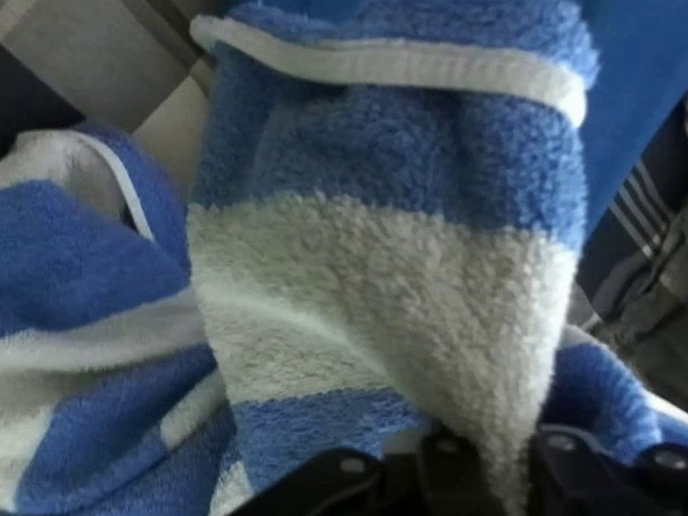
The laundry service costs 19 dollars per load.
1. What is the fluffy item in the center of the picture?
A striped towel
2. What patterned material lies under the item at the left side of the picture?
Plaid fabric
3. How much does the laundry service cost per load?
19 dollars
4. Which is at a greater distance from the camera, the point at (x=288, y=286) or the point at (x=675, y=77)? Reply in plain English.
As for the point at (x=288, y=286) and the point at (x=675, y=77), the farther away is the point at (x=675, y=77).
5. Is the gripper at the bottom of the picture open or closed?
Closed on the fabric
